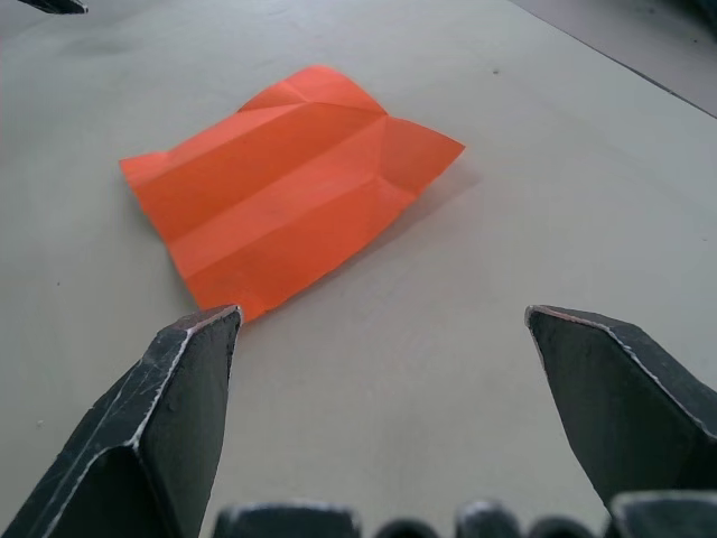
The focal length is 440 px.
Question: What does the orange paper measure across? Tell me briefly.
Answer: Probably around 135 millimeters.

